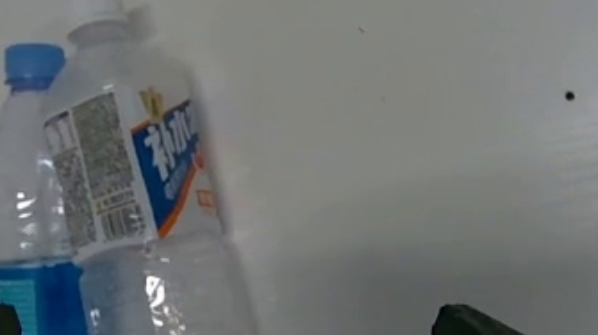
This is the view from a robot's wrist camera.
From the camera's view, to sweep the blue cap at [33, 63] away from the gripper, do you sweep to the left? yes
The white cap at [100, 6] gets reached by a sideways scan starting at the image centre if the scan goes which way, left or right? left
Would the test x < width / 2 evaluate to true for the blue cap at [33, 63]? yes
